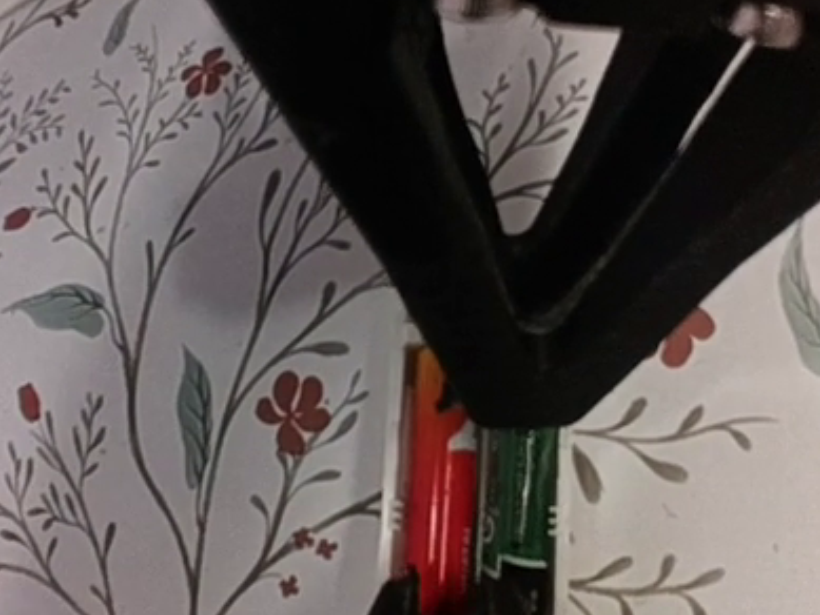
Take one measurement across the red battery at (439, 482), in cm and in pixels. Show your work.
Actual size ≈ 1.0 cm
Opposite edges: (408, 482), (476, 484)
Size in the image = √((476 − 408)² + (484 − 482)²) = 68 px
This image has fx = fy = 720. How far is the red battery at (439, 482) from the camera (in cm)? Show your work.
Distance from the camera = focal length × actual size / size in the image = 720 × 1.0 / 68 = 10.6 cm
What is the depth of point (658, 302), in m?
0.08
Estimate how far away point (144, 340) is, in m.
0.14
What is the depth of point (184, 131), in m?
0.16
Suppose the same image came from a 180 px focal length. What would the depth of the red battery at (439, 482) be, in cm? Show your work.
Distance from the camera = focal length × actual size / size in the image = 180 × 1.0 / 68 = 2.6 cm
